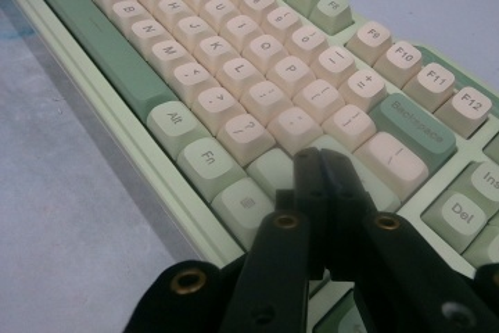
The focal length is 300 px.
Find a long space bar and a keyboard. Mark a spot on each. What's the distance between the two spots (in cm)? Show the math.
Long space bar: pixel (143, 90), depth ~ 12.5 cm
Keyboard: pixel (225, 83), depth ~ 13.5 cm
Gap in the image plane ~ 3.2 cm
Depth gap = 13.5 - 12.5 = 1.0 cm
Total distance = sqrt(gap in the image plane**2 + depth gap**2) = sqrt(3.2**2 + 1.0**2) = 3.4 cm
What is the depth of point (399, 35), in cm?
21.9
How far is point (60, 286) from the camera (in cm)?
10.9
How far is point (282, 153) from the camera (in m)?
0.115
